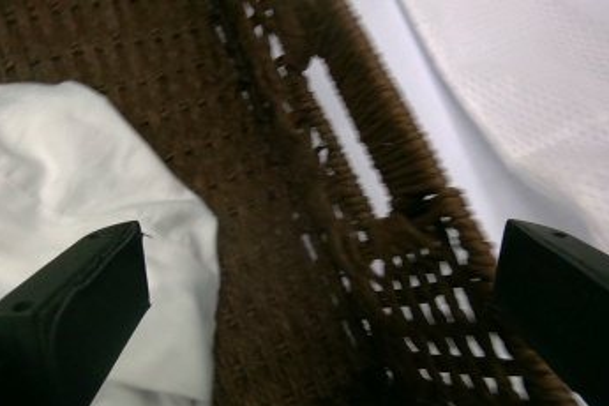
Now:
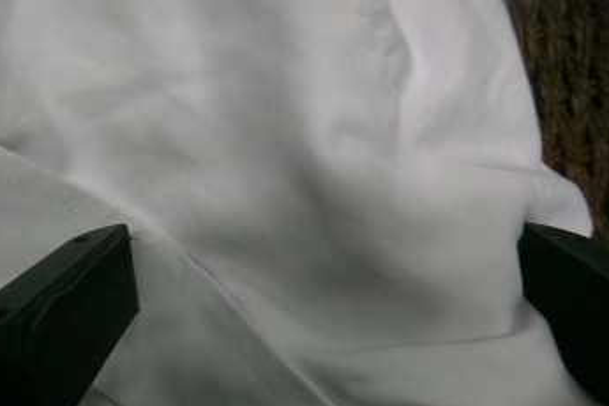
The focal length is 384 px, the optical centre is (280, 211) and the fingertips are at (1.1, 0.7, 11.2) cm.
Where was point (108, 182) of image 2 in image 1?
out of view
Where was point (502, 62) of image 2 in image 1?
[122, 144]
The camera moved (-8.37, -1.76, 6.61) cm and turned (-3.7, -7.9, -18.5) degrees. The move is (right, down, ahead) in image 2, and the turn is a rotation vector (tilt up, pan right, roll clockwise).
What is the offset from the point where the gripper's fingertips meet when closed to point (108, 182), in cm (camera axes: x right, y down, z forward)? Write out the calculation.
In image 1: out of view, so can't triangulate
Depth ≈ 10.9 cm
Right of the camera = (x - centre x) × depth / focal length = (108 - 280) × 10.9 / 384 = -4.9 cm
Down from the camera = (y - centre y) × depth / focal length = (182 - 211) × 10.9 / 384 = -0.8 cm
Offset = (right, down, depth) - fingertips = (-4.9, -0.8, 10.9) - (1.1, 0.7, 11.2) = (-6.0, -1.5, -0.3) cm
Would the fingertips close on that exact spot? no
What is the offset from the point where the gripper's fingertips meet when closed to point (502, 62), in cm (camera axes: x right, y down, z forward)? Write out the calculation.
In image 1: (122, 144)
Lens distortion: small
Corrected for the turn = (122, 144) rotated by (3.7, 7.9, 18.5) degrees = (210, 84)
Shift in x = 210 - 502 = -292 px
Pixels from centre = 210 - 280 = -70 px
Depth = (focal length × move right - pixels from centre × move ahead) / shift = (384 × (-8.37) - (-70) × 6.61) / (-292) = (-3214.08 - (-462.7)) / (-292) = -2751.38 / (-292) = 9.4 cm
Right of the camera = (x - centre x) × depth / focal length = (502 - 280) × 9.4 / 384 = 5.4 cm
Down from the camera = (y - centre y) × depth / focal length = (62 - 211) × 9.4 / 384 = -3.6 cm
Offset = (right, down, depth) - fingertips = (5.4, -3.6, 9.4) - (1.1, 0.7, 11.2) = (4.3, -4.3, -1.8) cm
Would the fingertips close on that exact spot? no
